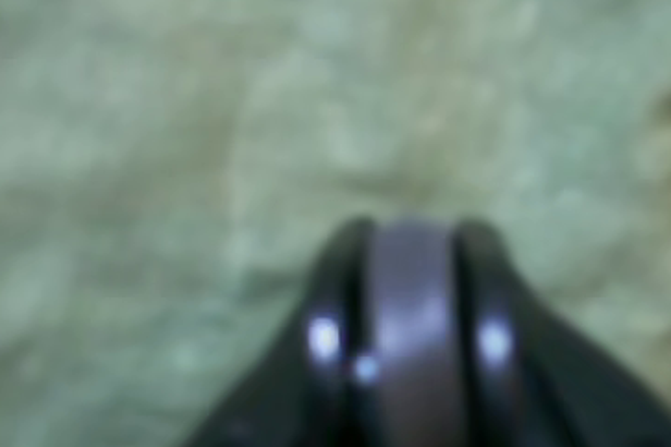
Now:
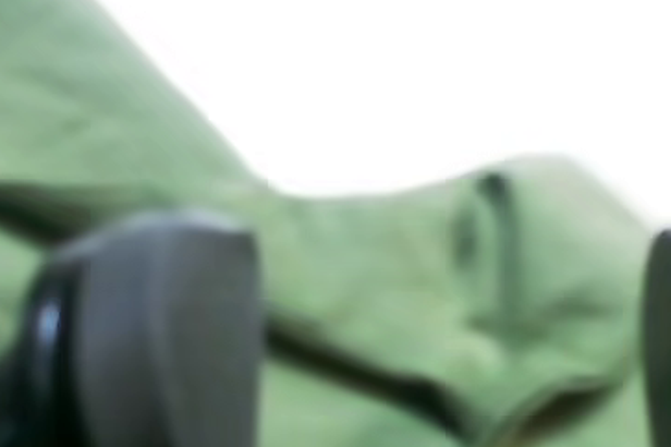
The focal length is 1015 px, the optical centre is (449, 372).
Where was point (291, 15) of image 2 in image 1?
out of view
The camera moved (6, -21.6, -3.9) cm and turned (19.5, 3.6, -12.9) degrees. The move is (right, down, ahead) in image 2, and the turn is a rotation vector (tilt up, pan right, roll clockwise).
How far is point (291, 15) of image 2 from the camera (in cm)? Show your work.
Match in image 1: out of view, so can't triangulate
Depth by eye ≈ 21.6 cm
